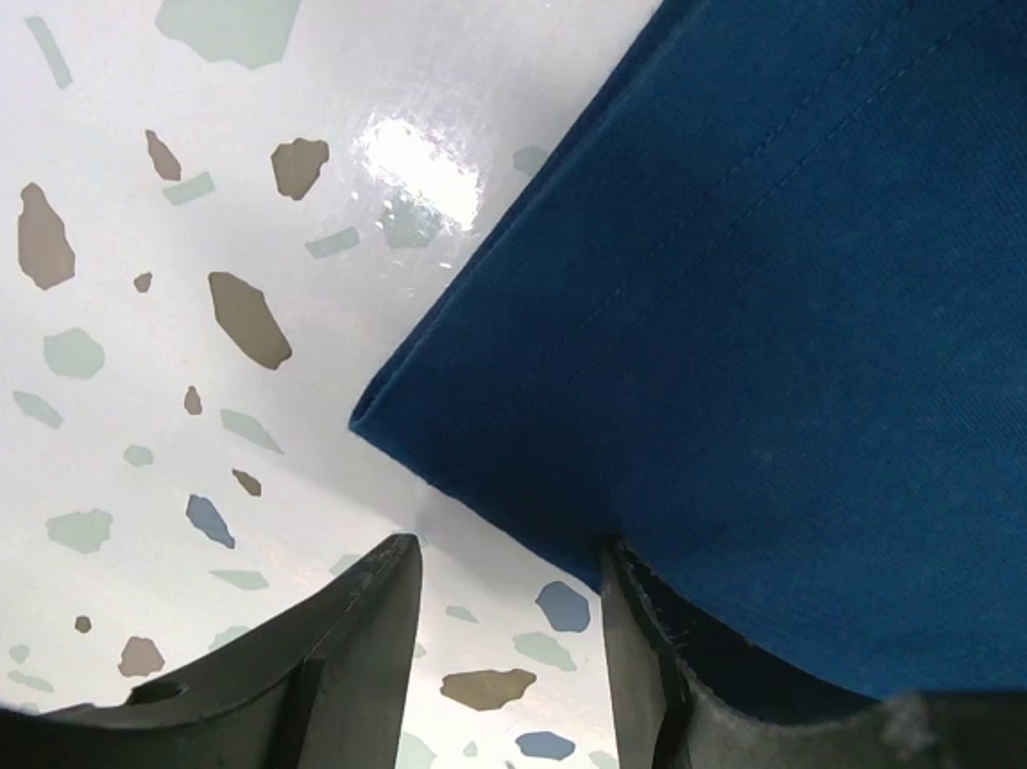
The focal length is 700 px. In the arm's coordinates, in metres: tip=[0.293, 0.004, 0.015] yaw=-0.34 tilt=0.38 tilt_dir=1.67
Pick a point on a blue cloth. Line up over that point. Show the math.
Blue cloth: pixel (779, 335)
Spot straight below the gripper: (514, 531)
Error right in the picture ≈ 0.048 m
Error up in the picture ≈ 0.049 m
Picture right, in the arm's axes = (cos(yaw), sin(yaw)) = (cos(-0.34), sin(-0.34)) = (0.943, -0.333)
Picture up, in the arm's axes = (-sin(yaw), cos(yaw)) = (0.333, 0.943)
Move = error right · picture right + error up · picture up = 0.048 · (0.943, -0.333) + 0.049 · (0.333, 0.943) = (0.062, 0.030) m
Target = tip + move = (0.293, 0.004) + (0.062, 0.030) = (0.355, 0.034) m
Distance to move = √(0.062² + 0.030²) = 0.069 m
Lined up before the move (within 0.02 m)? 0.069 ≥ 0.02, so no
